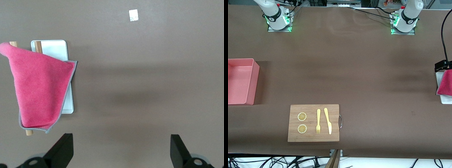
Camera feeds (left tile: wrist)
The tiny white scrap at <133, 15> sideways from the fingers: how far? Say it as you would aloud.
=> right by thirteen millimetres
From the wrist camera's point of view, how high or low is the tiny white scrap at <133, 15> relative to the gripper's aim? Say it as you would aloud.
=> up by two hundred nine millimetres
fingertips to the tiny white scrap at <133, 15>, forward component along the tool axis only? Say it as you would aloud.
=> three hundred thirty-eight millimetres
